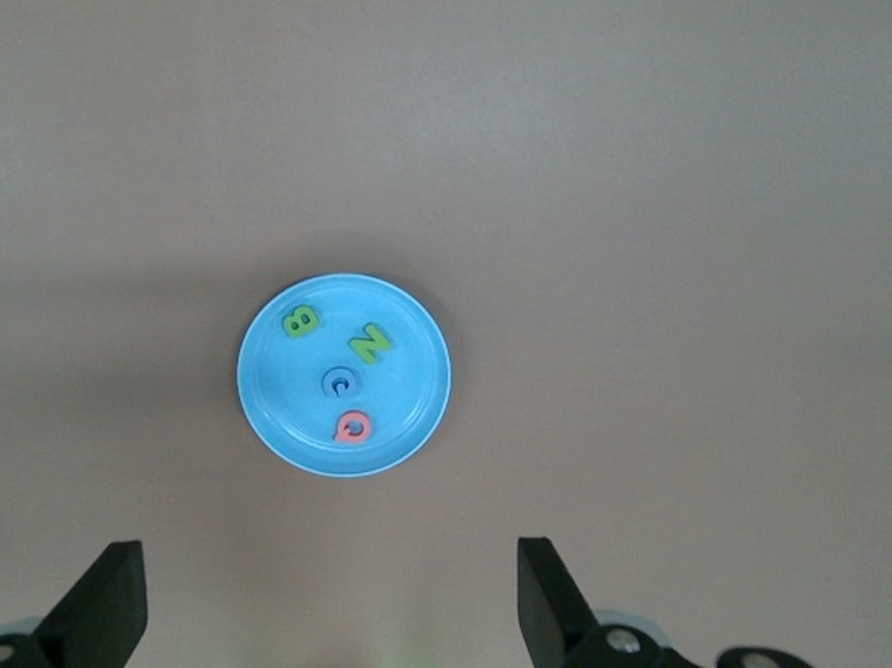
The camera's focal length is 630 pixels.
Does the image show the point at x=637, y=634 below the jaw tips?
Yes.
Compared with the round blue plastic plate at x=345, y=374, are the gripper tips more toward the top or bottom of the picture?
Bottom.
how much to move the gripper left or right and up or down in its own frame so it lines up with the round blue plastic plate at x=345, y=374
Left 1.1 cm, then down 4.2 cm.
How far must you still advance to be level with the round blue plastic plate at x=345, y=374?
Roughly 43.6 cm.
